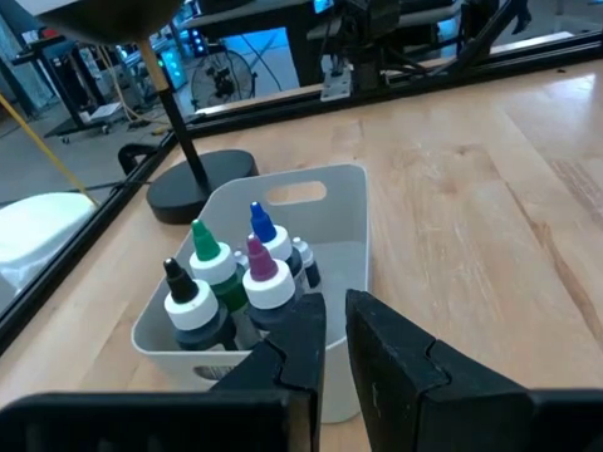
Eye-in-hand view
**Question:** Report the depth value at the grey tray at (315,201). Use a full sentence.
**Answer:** Along the camera's viewing axis, the grey tray at (315,201) is 0.375m out.

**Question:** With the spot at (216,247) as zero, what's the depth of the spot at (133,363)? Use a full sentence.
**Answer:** With the spot at (216,247) set to zero depth, the spot at (133,363) sits at 0.080m.

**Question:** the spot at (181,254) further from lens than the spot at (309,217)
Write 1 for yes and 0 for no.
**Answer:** 0

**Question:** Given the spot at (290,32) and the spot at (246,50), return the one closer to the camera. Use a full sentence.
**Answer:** Of the spot at (290,32) and the spot at (246,50), the camera is closer to the spot at (290,32).

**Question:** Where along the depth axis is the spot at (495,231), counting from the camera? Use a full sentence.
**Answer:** From where the picture was taken, the spot at (495,231) is about 0.362m away.

